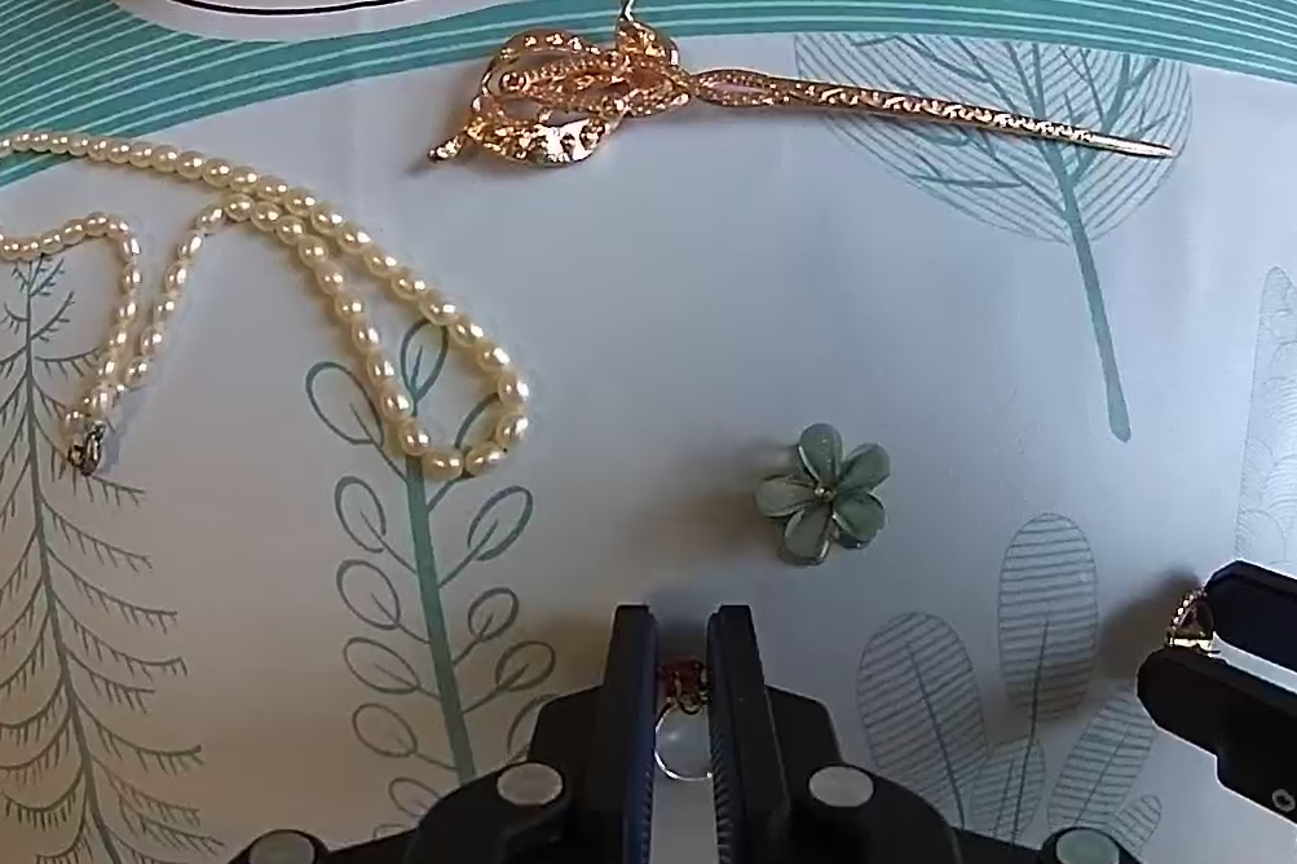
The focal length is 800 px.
Compared with 1.7in, is the green flower brooch at (821, 489) wider?
Answer: no
Judging by the image, which way, down or up, should the gold hairpin at (671, 87) go to reach the green flower brooch at (821, 489)?
Answer: down
